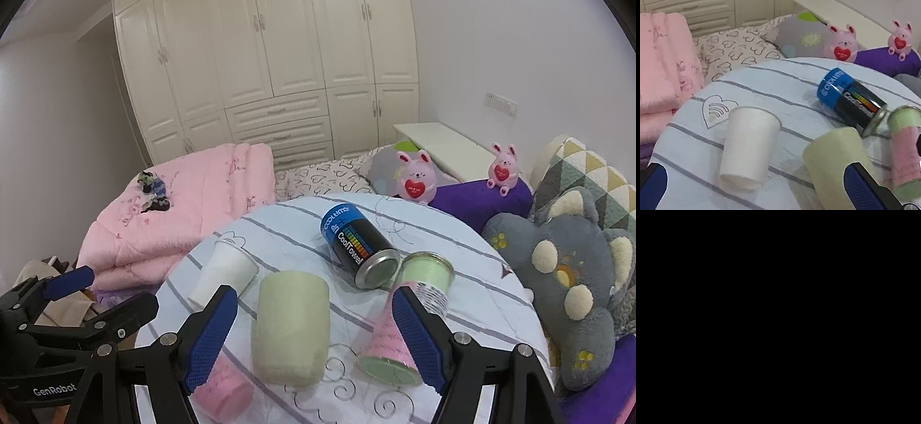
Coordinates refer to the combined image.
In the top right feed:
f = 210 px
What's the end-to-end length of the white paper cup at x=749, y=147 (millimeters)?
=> 105 mm
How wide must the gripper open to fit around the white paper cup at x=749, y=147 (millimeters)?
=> 60 mm
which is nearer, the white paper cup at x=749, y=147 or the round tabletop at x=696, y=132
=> the white paper cup
